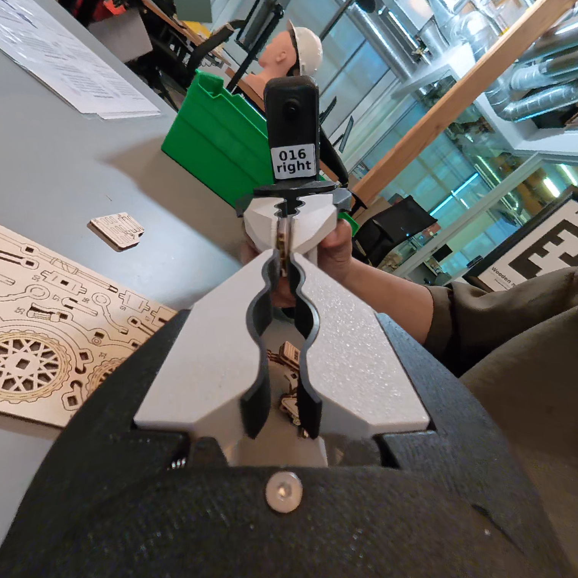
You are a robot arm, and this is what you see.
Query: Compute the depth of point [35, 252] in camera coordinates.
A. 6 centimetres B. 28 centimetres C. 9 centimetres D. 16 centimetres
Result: D
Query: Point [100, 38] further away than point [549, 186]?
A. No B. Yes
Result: A
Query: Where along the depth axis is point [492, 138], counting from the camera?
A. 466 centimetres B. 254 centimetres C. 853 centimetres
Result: A
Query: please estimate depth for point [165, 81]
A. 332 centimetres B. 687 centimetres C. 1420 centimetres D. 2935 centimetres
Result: A
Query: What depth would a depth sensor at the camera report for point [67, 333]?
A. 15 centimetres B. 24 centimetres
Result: A
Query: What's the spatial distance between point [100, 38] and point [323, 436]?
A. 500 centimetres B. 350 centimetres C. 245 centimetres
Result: B
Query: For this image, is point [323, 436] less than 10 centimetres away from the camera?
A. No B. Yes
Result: B
